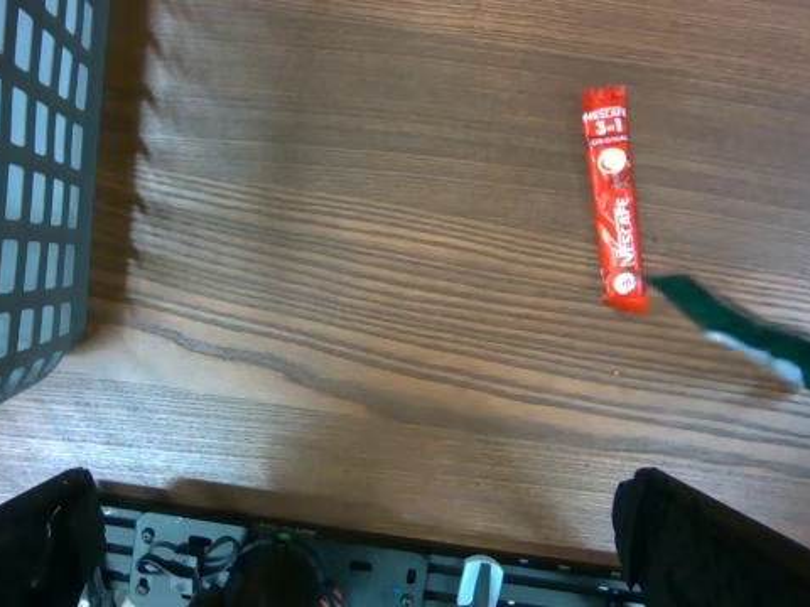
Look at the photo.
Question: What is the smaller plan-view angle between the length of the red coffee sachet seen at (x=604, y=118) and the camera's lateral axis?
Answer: 83 deg

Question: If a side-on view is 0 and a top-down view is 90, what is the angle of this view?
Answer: 85 deg

